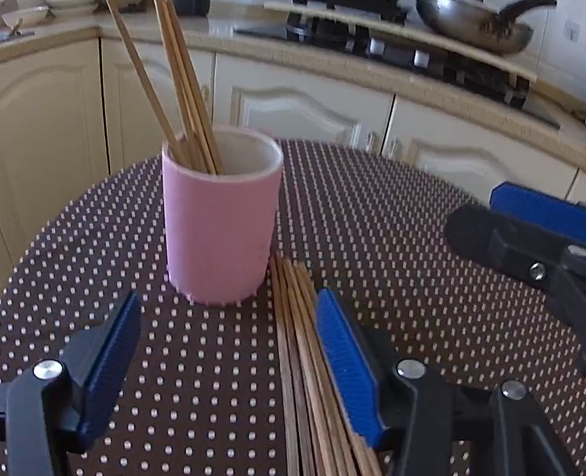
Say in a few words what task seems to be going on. Putting sticks into a cup
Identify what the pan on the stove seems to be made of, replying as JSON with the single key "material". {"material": "metal"}
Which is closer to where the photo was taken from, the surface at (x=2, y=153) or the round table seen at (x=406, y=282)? Of the surface at (x=2, y=153) and the round table seen at (x=406, y=282), the camera is closer to the round table seen at (x=406, y=282).
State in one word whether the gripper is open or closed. Open
